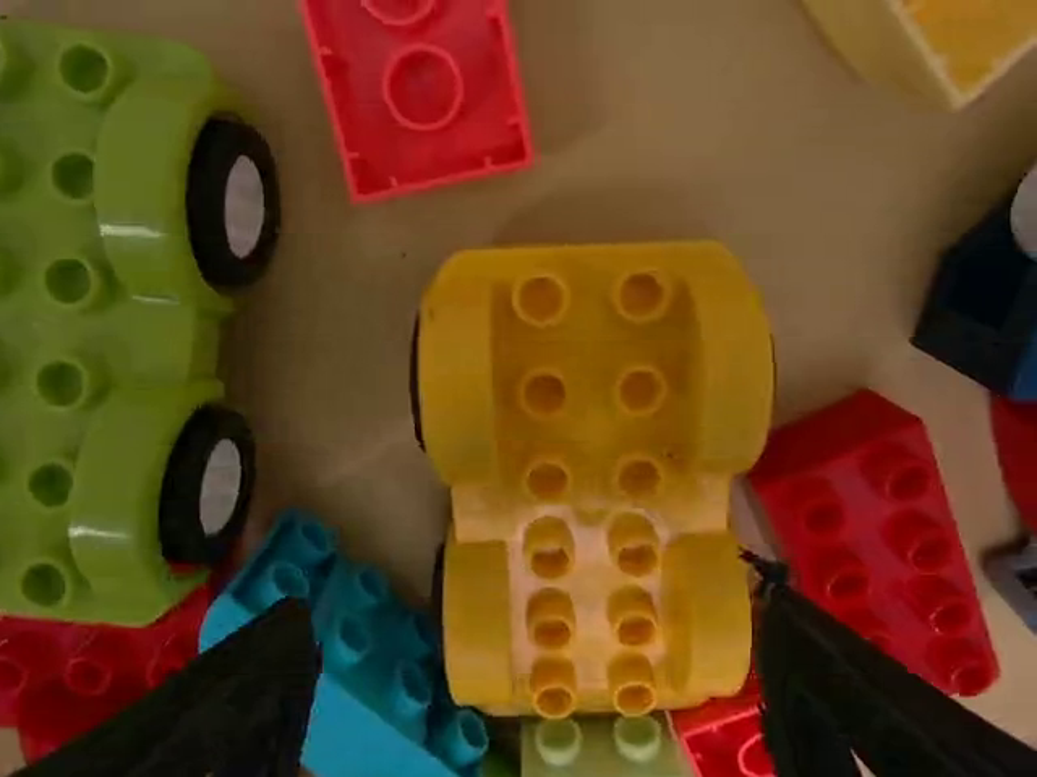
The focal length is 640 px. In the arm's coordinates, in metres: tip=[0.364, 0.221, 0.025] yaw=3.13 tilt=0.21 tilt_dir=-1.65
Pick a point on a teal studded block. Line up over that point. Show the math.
Teal studded block: at (358, 648)
Going straight down, the gripper lands at: (533, 556)
Offset right in the picture ≈ -0.033 m
Offset up in the picture ≈ -0.019 m
Picture right, in the arm's axes = (cos(yaw), sin(yaw)) = (cos(3.13), sin(3.13)) = (-1.000, 0.012)
Picture up, in the arm's axes = (-sin(yaw), cos(yaw)) = (-0.012, -1.000)
Move = offset right × picture right + offset up × picture up = -0.033 × (-1.000, 0.012) + (-0.019) × (-0.012, -1.000) = (0.033, 0.019) m
Target = tip + move = (0.364, 0.221) + (0.033, 0.019) = (0.397, 0.240) m
Distance to move = √(0.033² + 0.019²) = 0.038 m
Already lined up (within 0.02 m)? 0.038 ≥ 0.02, so no
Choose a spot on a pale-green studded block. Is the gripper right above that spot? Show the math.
Pale-green studded block: at (601, 748)
Going straight down, the gripper lands at: (533, 556)
Offset right in the picture ≈ 0.014 m
Offset up in the picture ≈ -0.044 m
Picture right, in the arm's axes = (cos(yaw), sin(yaw)) = (cos(3.13), sin(3.13)) = (-1.000, 0.012)
Picture up, in the arm's axes = (-sin(yaw), cos(yaw)) = (-0.012, -1.000)
Move = offset right × picture right + offset up × picture up = 0.014 × (-1.000, 0.012) + (-0.044) × (-0.012, -1.000) = (-0.013, 0.044) m
Target = tip + move = (0.364, 0.221) + (-0.013, 0.044) = (0.351, 0.265) m
Distance to move = √((-0.013)² + 0.044²) = 0.046 m
Lined up (within 0.02 m)? 0.046 ≥ 0.02, so no
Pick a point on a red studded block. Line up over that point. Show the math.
Red studded block: at (885, 541)
Going straight down, the gripper lands at: (533, 556)
Offset right in the picture ≈ 0.069 m
Offset up in the picture ≈ -0.001 m
Picture right, in the arm's axes = (cos(yaw), sin(yaw)) = (cos(3.13), sin(3.13)) = (-1.000, 0.012)
Picture up, in the arm's axes = (-sin(yaw), cos(yaw)) = (-0.012, -1.000)
Move = offset right × picture right + offset up × picture up = 0.069 × (-1.000, 0.012) + (-0.001) × (-0.012, -1.000) = (-0.069, 0.002) m
Target = tip + move = (0.364, 0.221) + (-0.069, 0.002) = (0.295, 0.223) m
Distance to move = √((-0.069)² + 0.002²) = 0.069 m
Already lined up (within 0.02 m)? 0.069 ≥ 0.02, so no
